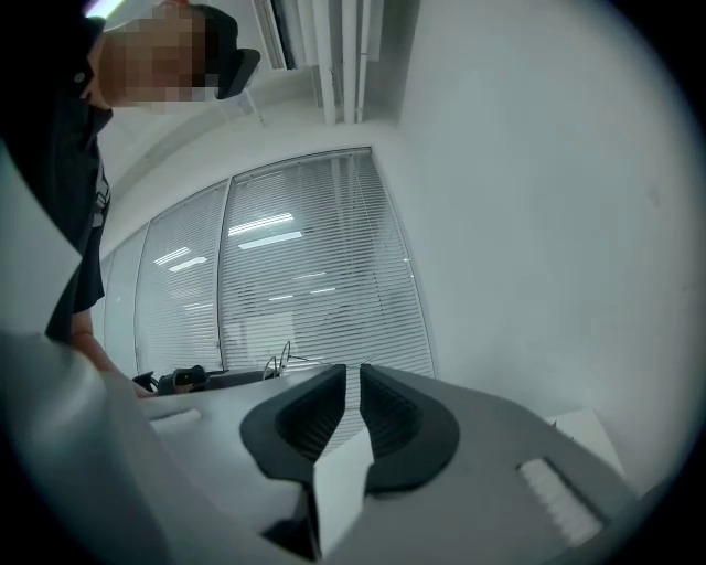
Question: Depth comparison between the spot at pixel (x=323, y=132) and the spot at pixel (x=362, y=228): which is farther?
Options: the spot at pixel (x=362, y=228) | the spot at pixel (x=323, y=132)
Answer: the spot at pixel (x=323, y=132)

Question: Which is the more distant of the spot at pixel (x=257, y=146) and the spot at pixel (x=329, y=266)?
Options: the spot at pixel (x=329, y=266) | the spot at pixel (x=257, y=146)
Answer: the spot at pixel (x=257, y=146)

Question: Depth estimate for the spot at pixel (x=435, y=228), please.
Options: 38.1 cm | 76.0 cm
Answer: 76.0 cm

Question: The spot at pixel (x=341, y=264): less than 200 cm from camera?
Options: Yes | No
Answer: Yes

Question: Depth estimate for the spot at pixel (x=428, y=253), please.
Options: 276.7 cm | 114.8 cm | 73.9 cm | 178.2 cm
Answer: 73.9 cm

